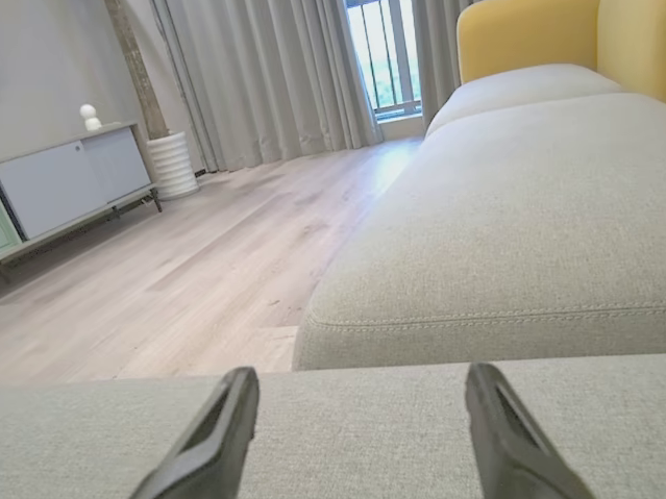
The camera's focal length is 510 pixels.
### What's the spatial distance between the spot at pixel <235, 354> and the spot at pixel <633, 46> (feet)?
4.7 feet

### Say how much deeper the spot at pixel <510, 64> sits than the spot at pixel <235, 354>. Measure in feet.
4.2 feet

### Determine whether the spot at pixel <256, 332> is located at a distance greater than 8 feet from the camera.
no

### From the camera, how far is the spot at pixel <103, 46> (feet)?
10.8 feet

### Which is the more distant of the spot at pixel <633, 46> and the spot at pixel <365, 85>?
the spot at pixel <365, 85>

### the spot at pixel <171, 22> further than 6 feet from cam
yes

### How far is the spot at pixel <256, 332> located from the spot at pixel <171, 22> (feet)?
10.5 feet

